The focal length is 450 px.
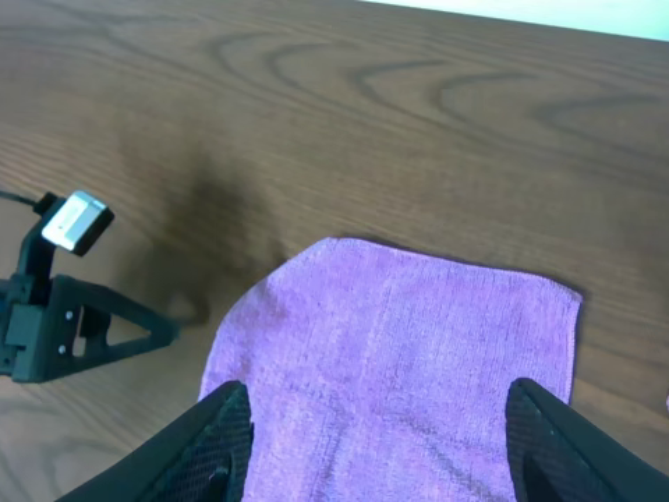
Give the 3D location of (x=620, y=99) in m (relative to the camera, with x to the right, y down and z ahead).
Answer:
(0.265, -0.140, 0.395)

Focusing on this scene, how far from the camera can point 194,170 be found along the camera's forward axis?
50.9 cm

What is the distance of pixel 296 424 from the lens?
38.4cm

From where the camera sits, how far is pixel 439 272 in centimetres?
38.9

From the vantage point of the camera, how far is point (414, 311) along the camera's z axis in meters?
0.384

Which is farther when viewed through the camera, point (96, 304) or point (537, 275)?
point (537, 275)

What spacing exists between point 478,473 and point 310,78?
16.58 inches

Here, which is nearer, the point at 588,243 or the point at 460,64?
the point at 588,243

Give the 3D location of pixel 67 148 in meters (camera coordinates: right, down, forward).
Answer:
(-0.324, -0.125, 0.577)

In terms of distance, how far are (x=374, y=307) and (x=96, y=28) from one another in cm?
56.0

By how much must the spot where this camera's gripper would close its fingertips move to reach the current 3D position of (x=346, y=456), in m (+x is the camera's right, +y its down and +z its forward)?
(0.002, 0.131, 0.268)

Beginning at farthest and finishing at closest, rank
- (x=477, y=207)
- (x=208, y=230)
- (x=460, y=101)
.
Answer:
(x=208, y=230) > (x=460, y=101) > (x=477, y=207)

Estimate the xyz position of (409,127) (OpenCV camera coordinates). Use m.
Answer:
(0.076, -0.124, 0.449)

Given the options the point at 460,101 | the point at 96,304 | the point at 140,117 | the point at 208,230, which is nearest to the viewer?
the point at 96,304

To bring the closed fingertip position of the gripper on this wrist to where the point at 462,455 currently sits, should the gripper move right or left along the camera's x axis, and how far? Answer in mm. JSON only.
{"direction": "right", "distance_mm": 89}

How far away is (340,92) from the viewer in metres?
0.487

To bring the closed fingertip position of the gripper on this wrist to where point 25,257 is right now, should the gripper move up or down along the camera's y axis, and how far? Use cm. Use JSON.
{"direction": "up", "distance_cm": 3.0}

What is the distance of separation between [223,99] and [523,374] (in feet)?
1.408

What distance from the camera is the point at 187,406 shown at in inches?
16.60

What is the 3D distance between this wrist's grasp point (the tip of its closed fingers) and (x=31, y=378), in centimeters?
27.1

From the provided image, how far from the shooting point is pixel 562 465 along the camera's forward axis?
6.6 centimetres

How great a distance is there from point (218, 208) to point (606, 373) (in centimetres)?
38.8

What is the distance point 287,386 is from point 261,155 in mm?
241

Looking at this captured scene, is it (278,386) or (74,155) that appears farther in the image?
(74,155)

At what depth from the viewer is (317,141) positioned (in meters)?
0.475

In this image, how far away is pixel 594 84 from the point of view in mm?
407
